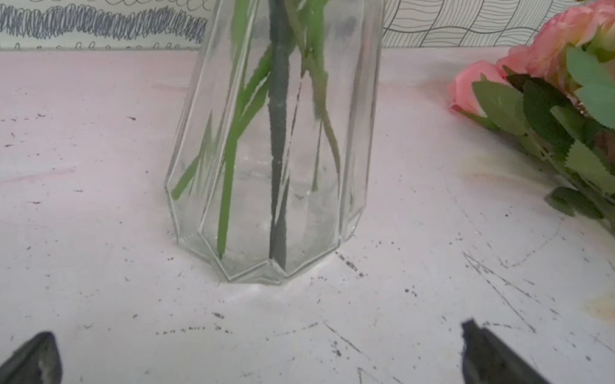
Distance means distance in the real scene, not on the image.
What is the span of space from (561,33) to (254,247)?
0.30 metres

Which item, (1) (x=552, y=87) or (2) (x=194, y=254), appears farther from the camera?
(1) (x=552, y=87)

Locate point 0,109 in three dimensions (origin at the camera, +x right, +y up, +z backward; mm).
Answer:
(-218, 54, -265)

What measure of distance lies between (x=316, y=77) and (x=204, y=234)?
87mm

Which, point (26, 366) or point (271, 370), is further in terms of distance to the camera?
point (271, 370)

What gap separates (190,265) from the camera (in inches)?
8.70

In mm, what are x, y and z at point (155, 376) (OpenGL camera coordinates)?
(-65, -72, -181)

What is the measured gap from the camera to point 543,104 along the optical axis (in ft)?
1.12

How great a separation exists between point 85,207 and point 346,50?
0.17 m

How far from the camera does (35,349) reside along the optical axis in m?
0.09

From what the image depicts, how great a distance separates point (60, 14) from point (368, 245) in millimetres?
335

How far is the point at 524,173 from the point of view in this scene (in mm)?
358

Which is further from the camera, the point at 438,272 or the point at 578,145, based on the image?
the point at 578,145

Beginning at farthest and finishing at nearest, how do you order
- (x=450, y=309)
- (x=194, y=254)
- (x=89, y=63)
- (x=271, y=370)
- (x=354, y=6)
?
(x=89, y=63) → (x=450, y=309) → (x=194, y=254) → (x=271, y=370) → (x=354, y=6)

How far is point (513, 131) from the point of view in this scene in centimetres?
36.5

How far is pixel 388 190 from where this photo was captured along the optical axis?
303 millimetres

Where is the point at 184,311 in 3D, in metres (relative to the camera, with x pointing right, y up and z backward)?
(-0.060, -0.053, -0.203)

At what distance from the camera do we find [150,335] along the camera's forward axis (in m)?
0.19

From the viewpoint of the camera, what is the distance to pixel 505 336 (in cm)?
24.1

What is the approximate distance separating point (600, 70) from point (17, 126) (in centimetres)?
42.4

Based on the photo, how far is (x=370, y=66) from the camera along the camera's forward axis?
0.17m

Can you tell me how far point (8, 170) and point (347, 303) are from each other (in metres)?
0.21

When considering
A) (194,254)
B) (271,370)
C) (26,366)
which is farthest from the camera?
(194,254)
